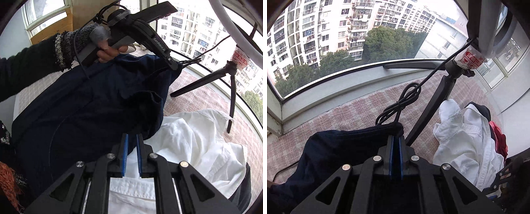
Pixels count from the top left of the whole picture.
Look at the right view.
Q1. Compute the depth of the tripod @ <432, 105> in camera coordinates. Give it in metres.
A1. I'd estimate 0.163 metres.

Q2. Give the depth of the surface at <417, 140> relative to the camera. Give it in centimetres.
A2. That's 21.5 centimetres.

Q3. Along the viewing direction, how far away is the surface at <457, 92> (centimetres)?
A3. Close to 39.0 centimetres.

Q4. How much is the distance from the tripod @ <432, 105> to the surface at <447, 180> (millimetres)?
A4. ~130 millimetres

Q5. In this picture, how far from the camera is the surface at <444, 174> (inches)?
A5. Maybe 2.2 inches.

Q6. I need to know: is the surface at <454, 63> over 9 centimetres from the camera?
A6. yes

